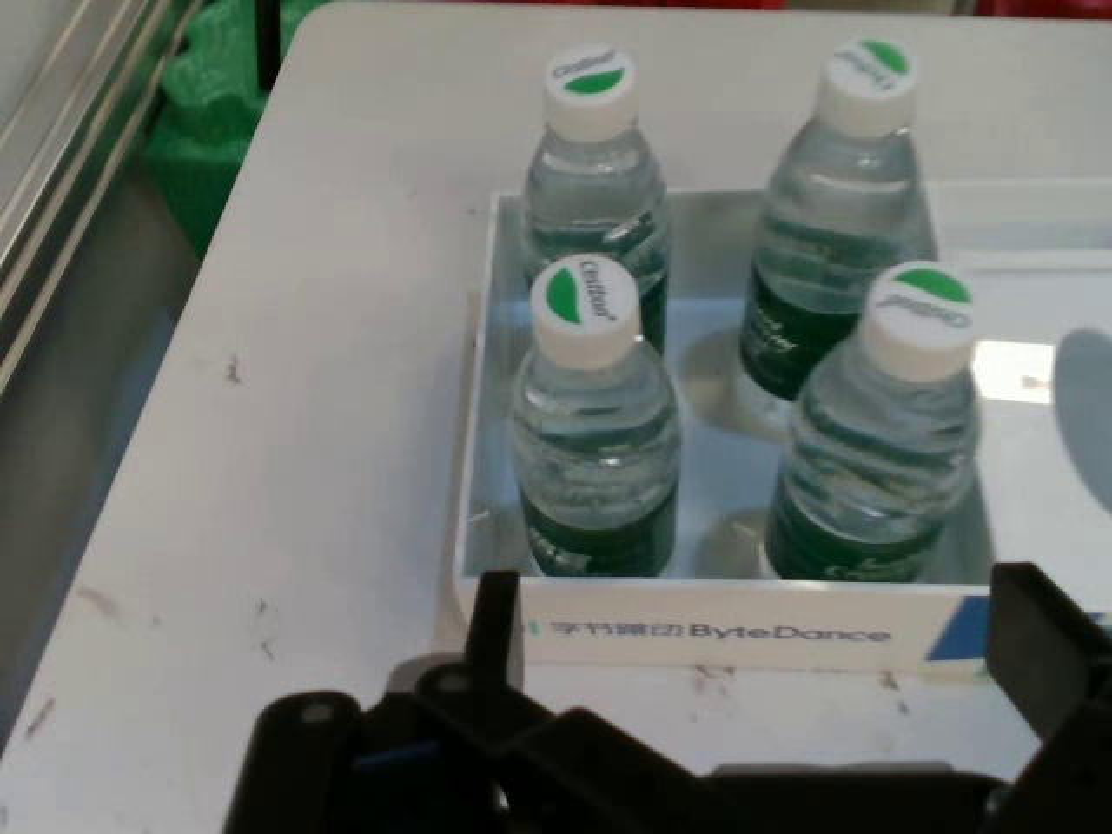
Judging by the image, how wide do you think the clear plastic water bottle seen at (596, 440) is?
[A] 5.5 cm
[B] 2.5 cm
A
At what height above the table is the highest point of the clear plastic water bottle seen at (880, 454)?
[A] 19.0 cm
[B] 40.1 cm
A
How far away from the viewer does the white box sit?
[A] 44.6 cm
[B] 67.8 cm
A
